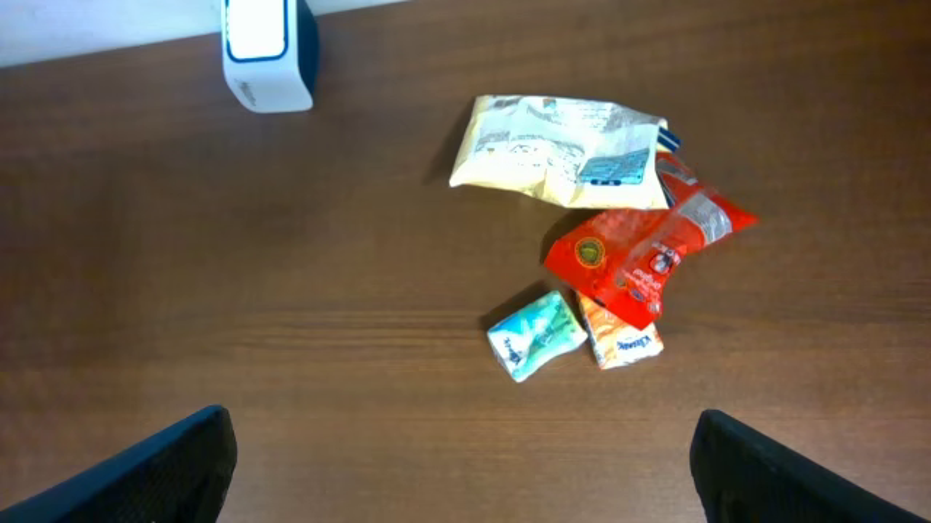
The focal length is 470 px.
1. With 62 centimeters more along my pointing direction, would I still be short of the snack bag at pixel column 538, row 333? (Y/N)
N.
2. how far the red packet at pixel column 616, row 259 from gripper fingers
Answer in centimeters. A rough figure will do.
About 34 centimeters from the red packet at pixel column 616, row 259.
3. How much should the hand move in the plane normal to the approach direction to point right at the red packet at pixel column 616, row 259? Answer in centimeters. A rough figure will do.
To line the gripper up with the red packet at pixel column 616, row 259 in its own frame, it should move 13 centimeters to the right and 10 centimeters down.
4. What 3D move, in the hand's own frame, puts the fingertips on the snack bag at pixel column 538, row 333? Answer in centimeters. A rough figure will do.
The fingertips will meet the snack bag at pixel column 538, row 333 after a gripper-frame move of 7 centimeters to the right, 16 centimeters down and 28 centimeters forward.
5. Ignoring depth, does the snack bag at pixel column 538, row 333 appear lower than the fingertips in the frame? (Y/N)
N.
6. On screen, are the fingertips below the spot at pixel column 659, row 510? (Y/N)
N.
